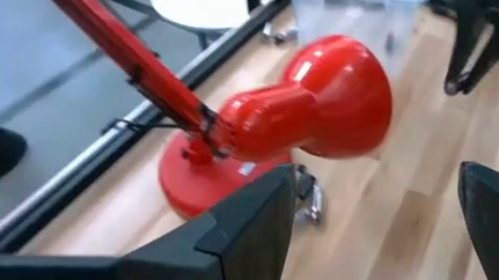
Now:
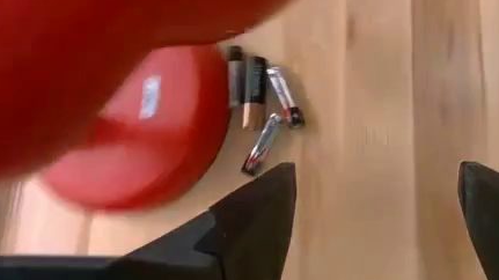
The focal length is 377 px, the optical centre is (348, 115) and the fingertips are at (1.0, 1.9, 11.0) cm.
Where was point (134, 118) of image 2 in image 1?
[234, 172]
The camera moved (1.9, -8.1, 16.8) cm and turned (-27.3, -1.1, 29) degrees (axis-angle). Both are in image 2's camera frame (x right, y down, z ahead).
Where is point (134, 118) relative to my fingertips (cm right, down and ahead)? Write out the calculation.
In image 1: (234, 172)
Lens distortion: small
Without the rotation = (234, 172) rotated by (27.3, 1.1, -29) degrees = (238, 44)
Parallax in x = 238 - 134 = 104 px
Pixels from centre = 238 - 348 = -110 px
Depth = (focal length × move right - pixels from centre × move ahead) / parallax = (377 × 1.9 - (-110) × 16.8) / 104 = (716.3 - (-1848)) / 104 = 2564.3 / 104 = 24.7 cm
Right of the camera = (x - centre x) × depth / focal length = (134 - 348) × 24.7 / 377 = -14.0 cm
Down from the camera = (y - centre y) × depth / focal length = (118 - 115) × 24.7 / 377 = 0.2 cm
Offset = (right, down, depth) - fingertips = (-14.0, 0.2, 24.7) - (1.0, 1.9, 11.0) = (-15.0, -1.7, 13.7) cm
Between the fingers? no
